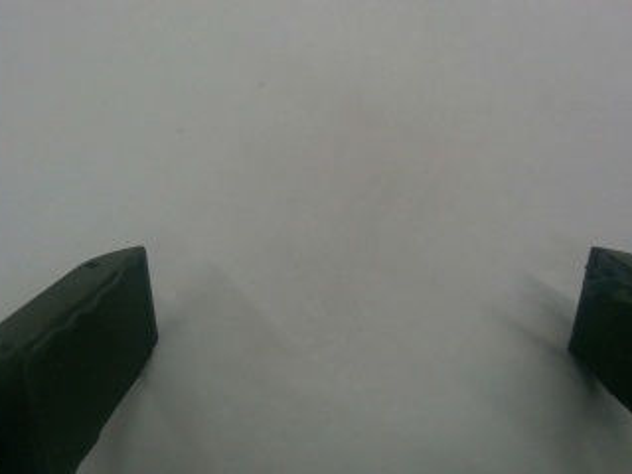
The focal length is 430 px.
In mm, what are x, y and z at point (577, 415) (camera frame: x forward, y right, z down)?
(90, 56, 38)

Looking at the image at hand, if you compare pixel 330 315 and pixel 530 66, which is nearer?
pixel 330 315

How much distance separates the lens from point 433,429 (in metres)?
0.089

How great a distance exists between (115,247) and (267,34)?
0.084 meters

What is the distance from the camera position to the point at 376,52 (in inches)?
5.38

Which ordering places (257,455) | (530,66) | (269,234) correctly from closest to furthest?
(257,455) → (269,234) → (530,66)

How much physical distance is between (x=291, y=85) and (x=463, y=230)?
2.63 inches

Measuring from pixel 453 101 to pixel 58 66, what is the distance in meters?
0.124

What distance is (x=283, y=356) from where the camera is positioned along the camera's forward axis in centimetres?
9.6

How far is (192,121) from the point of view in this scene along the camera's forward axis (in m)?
0.125

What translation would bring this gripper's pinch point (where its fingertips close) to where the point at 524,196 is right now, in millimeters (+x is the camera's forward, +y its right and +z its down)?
(0, 44, -17)

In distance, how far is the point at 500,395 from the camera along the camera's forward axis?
92 millimetres

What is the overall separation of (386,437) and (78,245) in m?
0.087

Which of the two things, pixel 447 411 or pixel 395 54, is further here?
pixel 395 54

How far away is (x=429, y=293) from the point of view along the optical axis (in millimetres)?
102

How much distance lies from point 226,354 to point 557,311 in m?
0.077

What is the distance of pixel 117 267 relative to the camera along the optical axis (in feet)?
0.237

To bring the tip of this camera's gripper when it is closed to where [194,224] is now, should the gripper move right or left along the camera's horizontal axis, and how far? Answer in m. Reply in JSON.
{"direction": "left", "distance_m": 0.042}

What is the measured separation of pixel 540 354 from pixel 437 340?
0.076 ft

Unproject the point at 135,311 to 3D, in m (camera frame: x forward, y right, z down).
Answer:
(0.077, -0.032, 0.013)

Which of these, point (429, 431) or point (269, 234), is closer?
point (429, 431)

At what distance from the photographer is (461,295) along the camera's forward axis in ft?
0.332

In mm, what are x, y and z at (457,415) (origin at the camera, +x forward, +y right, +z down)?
(90, 30, 38)

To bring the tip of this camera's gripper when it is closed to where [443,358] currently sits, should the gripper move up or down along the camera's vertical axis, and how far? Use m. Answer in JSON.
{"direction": "down", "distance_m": 0.021}

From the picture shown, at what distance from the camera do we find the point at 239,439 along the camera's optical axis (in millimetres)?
89

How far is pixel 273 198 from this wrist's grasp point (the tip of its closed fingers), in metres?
0.028

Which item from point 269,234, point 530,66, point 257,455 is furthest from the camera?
point 530,66
